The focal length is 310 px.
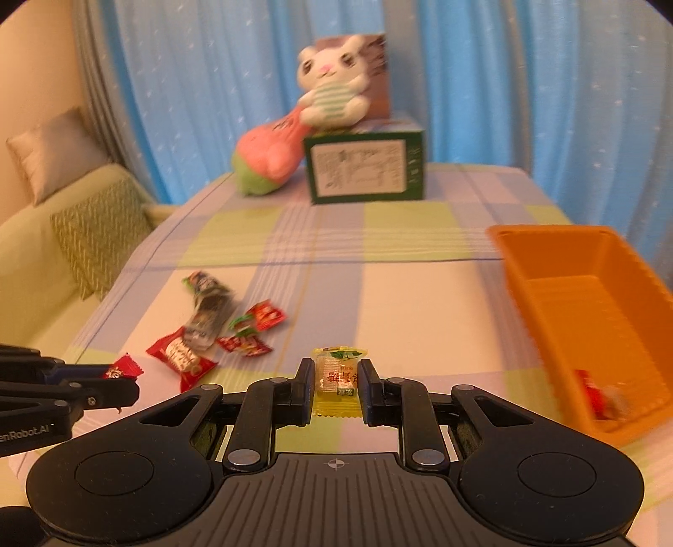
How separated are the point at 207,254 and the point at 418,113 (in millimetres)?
571

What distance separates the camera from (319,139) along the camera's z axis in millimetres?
480

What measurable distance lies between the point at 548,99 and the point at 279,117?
76.0cm

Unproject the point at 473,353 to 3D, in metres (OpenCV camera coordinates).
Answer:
(0.134, 0.060, 0.284)

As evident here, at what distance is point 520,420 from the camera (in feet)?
0.22

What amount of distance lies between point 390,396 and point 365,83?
52.9cm

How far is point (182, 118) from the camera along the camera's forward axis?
3.280 feet

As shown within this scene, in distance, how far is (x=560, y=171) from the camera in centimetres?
65.9

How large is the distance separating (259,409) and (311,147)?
1.624 ft

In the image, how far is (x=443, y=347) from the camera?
0.29 meters

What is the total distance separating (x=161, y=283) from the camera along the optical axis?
433 mm

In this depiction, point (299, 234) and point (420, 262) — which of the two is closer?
point (420, 262)

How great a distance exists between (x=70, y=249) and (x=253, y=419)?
1.32 m

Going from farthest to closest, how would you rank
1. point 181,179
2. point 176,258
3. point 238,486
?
1. point 181,179
2. point 176,258
3. point 238,486

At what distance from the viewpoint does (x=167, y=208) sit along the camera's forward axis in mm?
1170

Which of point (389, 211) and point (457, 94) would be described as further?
point (457, 94)

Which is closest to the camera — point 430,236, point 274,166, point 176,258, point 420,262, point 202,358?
point 202,358

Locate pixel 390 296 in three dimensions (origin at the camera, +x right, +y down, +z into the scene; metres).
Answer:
(0.062, 0.006, 0.357)

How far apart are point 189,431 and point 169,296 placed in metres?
0.40

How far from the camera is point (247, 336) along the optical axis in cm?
31.9

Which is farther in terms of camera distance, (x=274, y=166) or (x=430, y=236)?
(x=274, y=166)

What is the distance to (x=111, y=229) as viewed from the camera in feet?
3.27

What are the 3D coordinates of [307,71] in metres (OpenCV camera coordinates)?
(-0.049, -0.383, 0.454)
